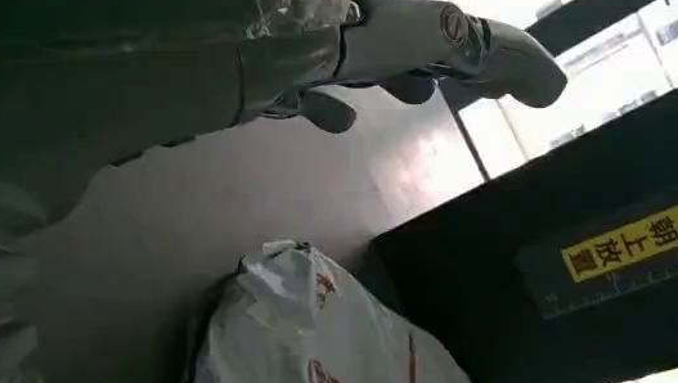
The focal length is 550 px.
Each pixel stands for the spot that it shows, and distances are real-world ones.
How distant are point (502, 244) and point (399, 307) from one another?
85mm

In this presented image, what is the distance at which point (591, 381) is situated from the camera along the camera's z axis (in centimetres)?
30.9

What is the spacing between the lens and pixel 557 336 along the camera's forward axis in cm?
31.7

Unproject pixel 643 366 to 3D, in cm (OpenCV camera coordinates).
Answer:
(17.6, 10.2, 29.1)

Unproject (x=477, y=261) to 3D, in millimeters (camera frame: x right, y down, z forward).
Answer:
(89, 45, 341)

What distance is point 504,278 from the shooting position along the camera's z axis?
13.07 inches

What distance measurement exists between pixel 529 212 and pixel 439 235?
0.062m

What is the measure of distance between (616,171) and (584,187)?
19 millimetres

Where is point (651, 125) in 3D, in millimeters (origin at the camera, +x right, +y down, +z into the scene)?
(167, -36, 278)

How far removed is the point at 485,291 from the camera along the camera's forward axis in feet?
1.113

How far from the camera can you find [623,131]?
11.28 inches

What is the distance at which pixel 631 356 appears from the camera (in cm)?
29.5

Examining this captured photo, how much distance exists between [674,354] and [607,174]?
0.110m

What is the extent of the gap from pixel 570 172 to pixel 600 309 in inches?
3.24

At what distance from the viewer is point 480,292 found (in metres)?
0.342

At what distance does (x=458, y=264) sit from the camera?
0.348 metres

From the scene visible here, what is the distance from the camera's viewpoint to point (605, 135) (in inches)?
11.50

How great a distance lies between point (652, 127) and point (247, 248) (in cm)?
22.3
